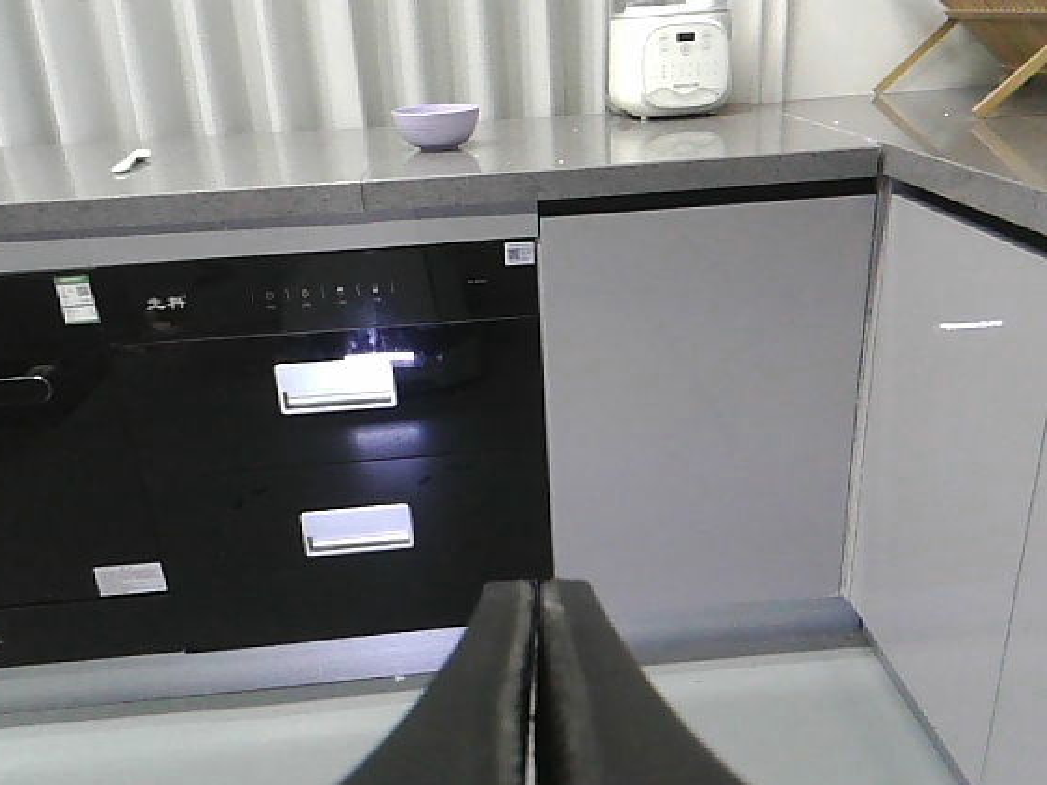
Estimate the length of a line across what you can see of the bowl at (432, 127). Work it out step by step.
Actual size ≈ 11.3 cm
Edge pixels: (397, 127), (474, 127)
Size in the image = 474 − 397 = 77 px
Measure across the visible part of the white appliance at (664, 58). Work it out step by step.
Actual size ≈ 20.5 cm
Edge pixels: (610, 58), (729, 58)
Size in the image = 729 − 610 = 119 px
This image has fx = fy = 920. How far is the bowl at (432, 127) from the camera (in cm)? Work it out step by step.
Distance = focal length × actual size / size in the image = 920 × 11.3 / 77 = 135.0 cm
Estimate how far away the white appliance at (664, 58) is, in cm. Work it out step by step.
Distance = focal length × actual size / size in the image = 920 × 20.5 / 119 = 158.5 cm
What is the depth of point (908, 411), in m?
1.222
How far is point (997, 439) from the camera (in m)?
1.013
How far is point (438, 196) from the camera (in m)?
1.200
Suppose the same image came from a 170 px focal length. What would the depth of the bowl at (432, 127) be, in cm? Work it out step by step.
Distance = focal length × actual size / size in the image = 170 × 11.3 / 77 = 24.9 cm
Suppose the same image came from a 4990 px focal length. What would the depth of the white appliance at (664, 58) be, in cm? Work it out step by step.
Distance = focal length × actual size / size in the image = 4990 × 20.5 / 119 = 859.6 cm
